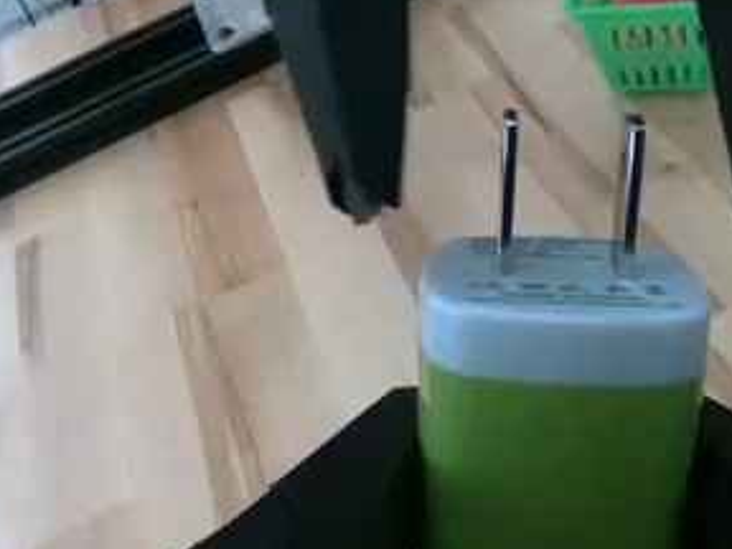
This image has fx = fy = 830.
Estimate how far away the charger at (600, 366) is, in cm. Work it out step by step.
True size ≈ 2.7 cm
Edges: (421, 363), (705, 369)
Apparent size = sqrt((705 - 421)^2 + (369 - 363)^2) = 284 px
Distance from the camera = focal length * true size / apparent size = 830 * 2.7 / 284 = 7.9 cm
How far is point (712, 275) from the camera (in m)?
0.31
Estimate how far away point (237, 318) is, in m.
0.36
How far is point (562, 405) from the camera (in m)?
0.08
